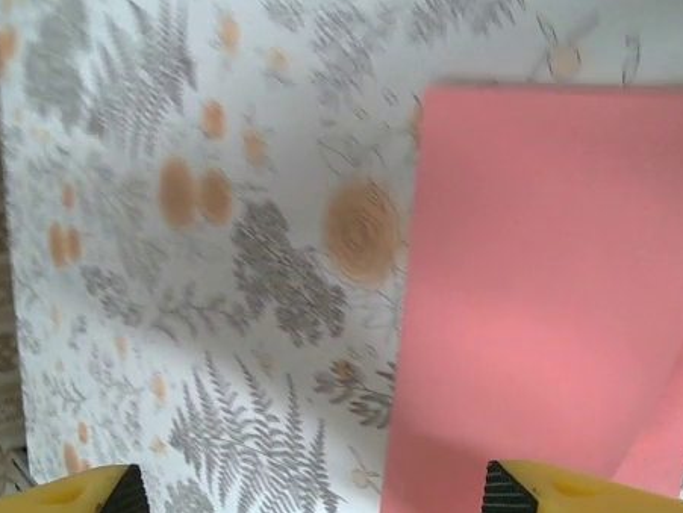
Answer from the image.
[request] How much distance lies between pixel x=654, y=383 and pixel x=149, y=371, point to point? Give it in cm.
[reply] 31.3 cm.
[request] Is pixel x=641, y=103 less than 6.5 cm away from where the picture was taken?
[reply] No.
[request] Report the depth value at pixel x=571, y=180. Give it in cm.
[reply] 17.5 cm.
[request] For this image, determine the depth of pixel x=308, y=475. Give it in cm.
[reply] 27.7 cm.
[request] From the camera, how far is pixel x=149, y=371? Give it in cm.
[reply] 38.9 cm.
